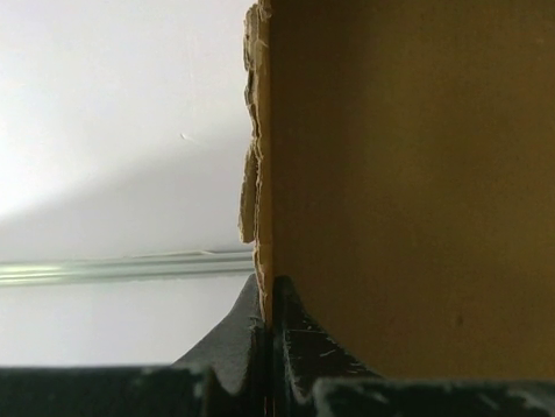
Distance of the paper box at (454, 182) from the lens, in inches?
It's roughly 6.7 in from the lens.
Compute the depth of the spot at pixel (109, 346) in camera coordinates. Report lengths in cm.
Looks like 71.5 cm.
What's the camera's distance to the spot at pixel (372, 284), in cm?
16.7 cm or so.
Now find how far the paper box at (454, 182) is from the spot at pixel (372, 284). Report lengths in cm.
It's about 4.9 cm.
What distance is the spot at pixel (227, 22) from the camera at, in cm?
It's roughly 57.2 cm from the lens.
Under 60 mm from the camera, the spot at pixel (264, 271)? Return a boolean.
False
